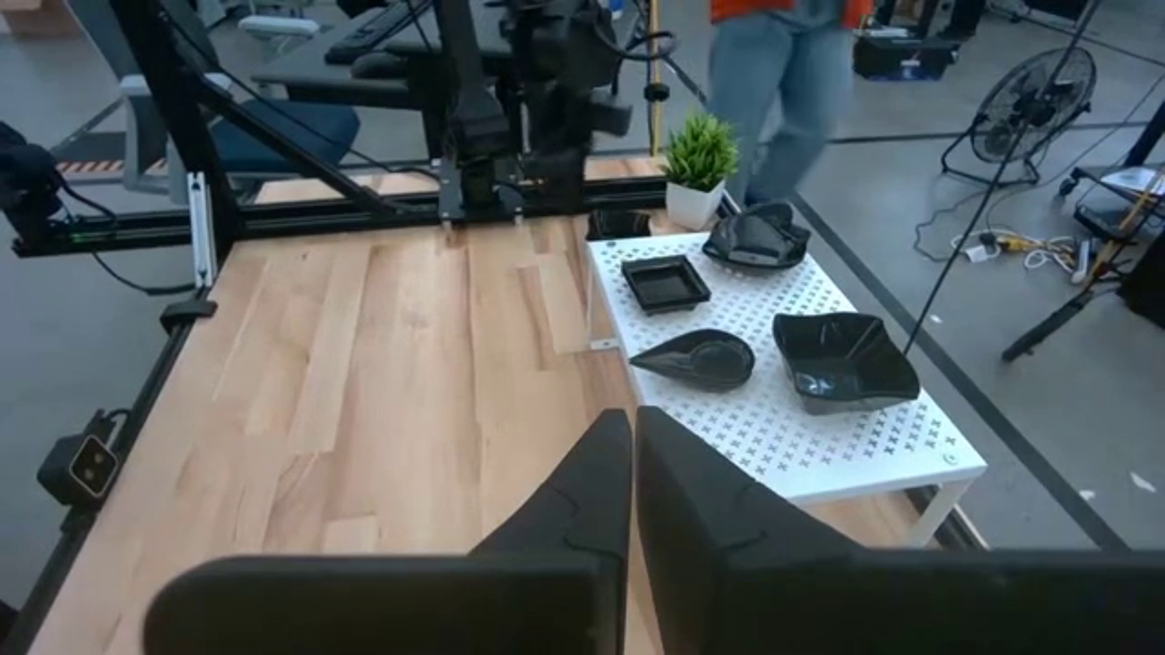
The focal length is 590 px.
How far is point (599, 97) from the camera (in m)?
0.604
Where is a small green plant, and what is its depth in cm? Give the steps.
Pixel: (701, 148)
Opposite edges: (695, 187), (711, 114)
Apparent size = sqrt((711 - 695)^2 + (187 - 114)^2) = 75 px
True size ≈ 10.2 cm
Depth = focal length * true size / apparent size = 590 * 10.2 / 75 = 80.2 cm
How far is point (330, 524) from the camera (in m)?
0.511
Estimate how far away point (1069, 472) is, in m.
1.628
